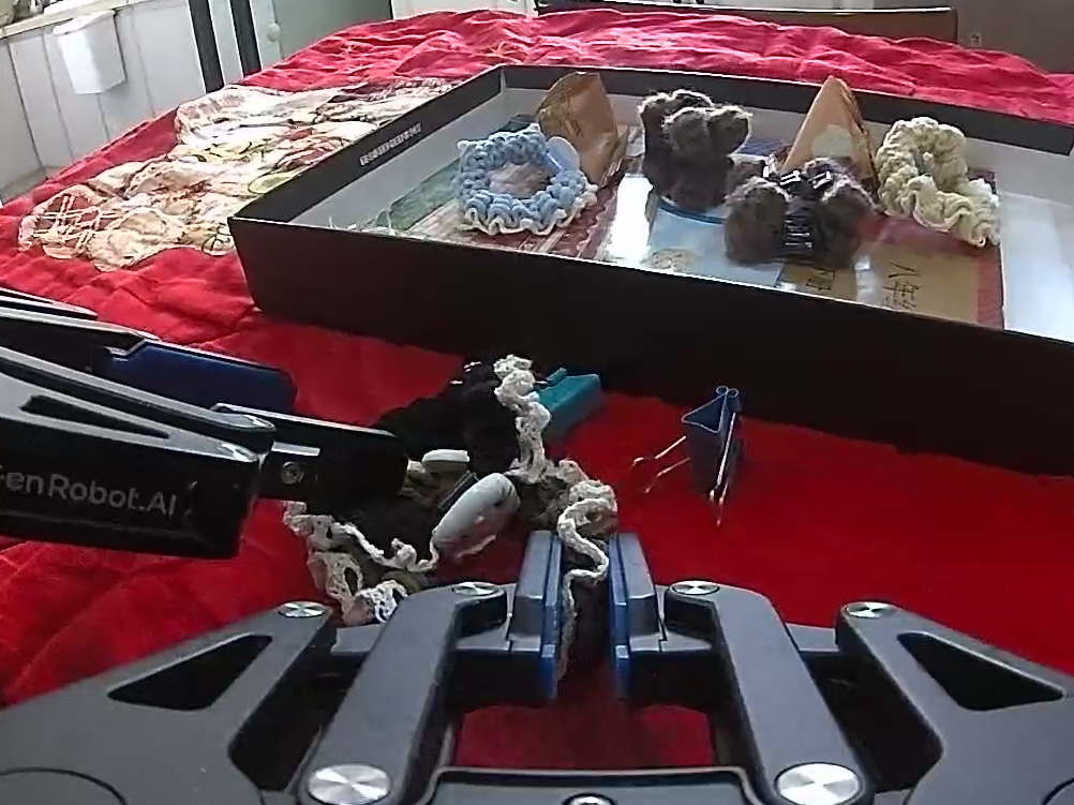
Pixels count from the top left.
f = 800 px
distance from camera to the blue scrunchie located at (487, 208)? -> In this image, the depth of the blue scrunchie located at (487, 208) is roughly 31.7 centimetres.
Determine the physical width of the blue scrunchie located at (487, 208). -> The estimated width of the blue scrunchie located at (487, 208) is 5.5 centimetres.
